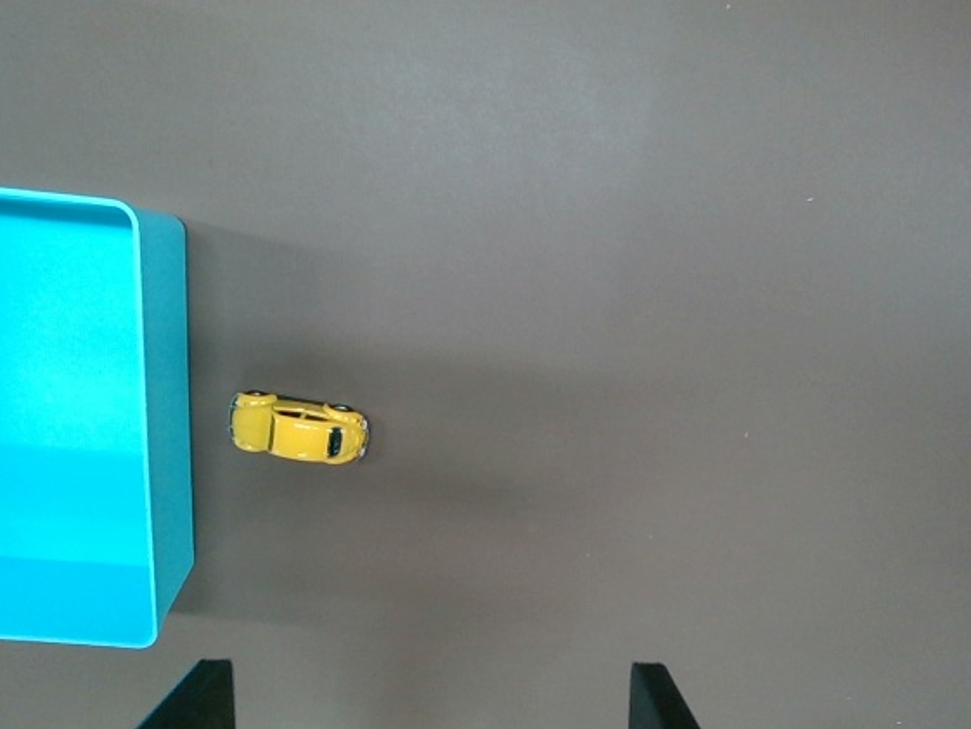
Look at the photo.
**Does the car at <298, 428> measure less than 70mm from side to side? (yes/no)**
yes

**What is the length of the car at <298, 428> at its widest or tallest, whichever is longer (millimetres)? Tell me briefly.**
Lengthwise, the car at <298, 428> comes in at around 109mm.

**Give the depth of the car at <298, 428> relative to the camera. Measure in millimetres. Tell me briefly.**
Relative to the camera, the car at <298, 428> sits at a depth of 523mm.

